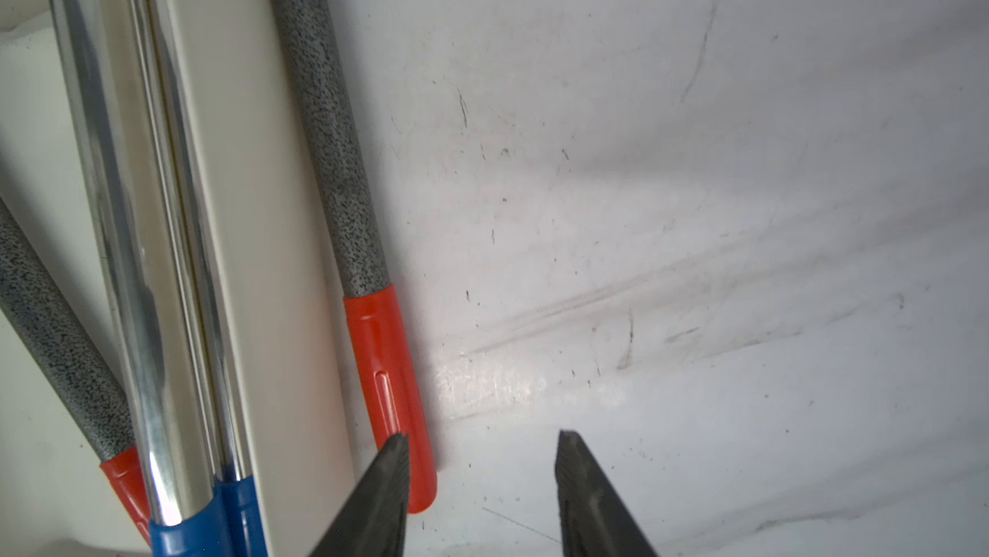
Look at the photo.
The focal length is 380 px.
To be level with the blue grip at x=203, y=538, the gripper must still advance 1.0 in.
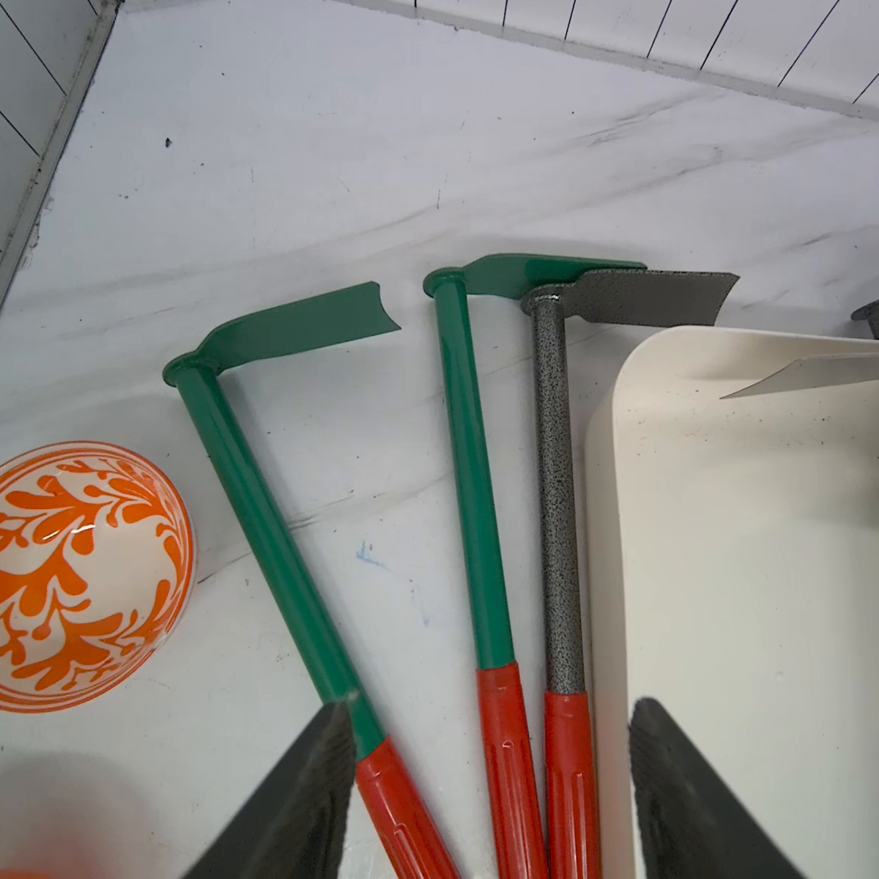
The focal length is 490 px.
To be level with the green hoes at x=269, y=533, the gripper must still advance 6.2 in.
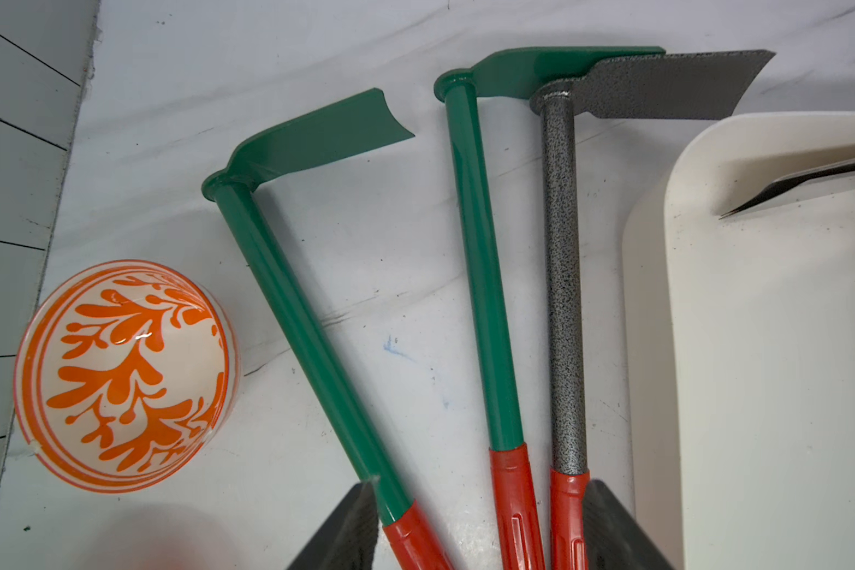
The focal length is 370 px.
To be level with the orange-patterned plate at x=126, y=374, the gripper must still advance 4.7 in.
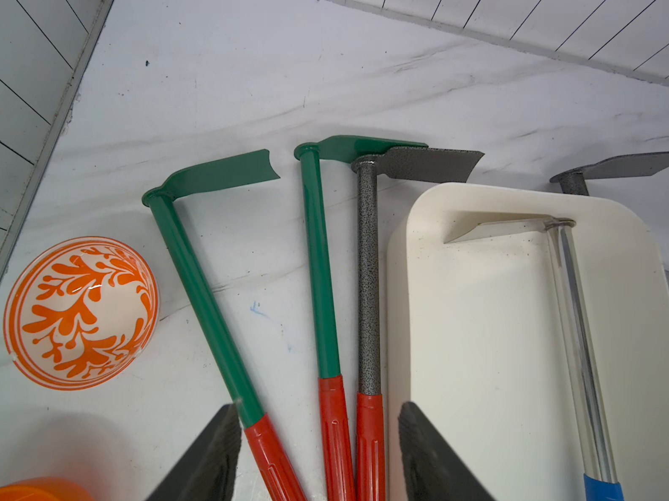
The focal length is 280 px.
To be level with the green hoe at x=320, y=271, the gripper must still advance 7.2 in.
